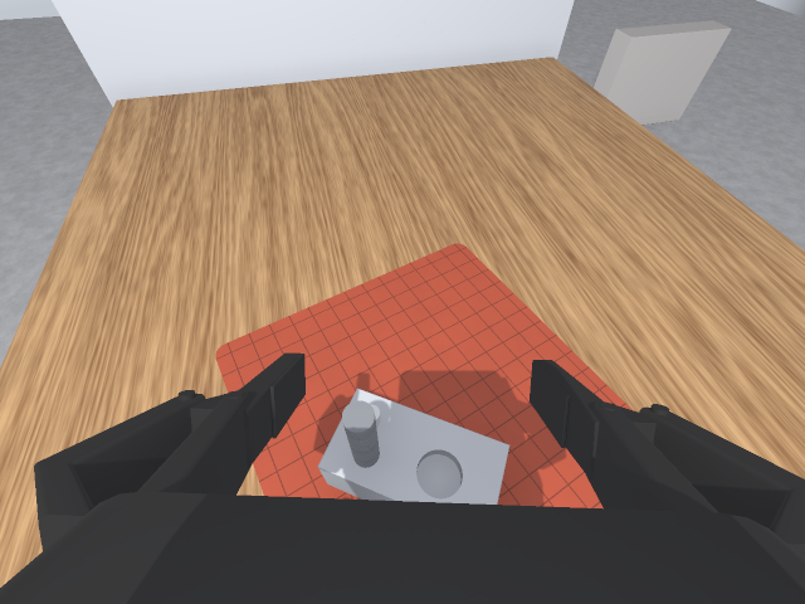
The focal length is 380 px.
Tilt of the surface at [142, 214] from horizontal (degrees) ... 0°
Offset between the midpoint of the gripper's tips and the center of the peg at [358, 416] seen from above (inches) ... 1 inch
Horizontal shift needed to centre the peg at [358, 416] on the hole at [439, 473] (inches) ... 2 inches
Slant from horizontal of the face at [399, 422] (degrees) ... 0°
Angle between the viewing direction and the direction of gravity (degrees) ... 38°
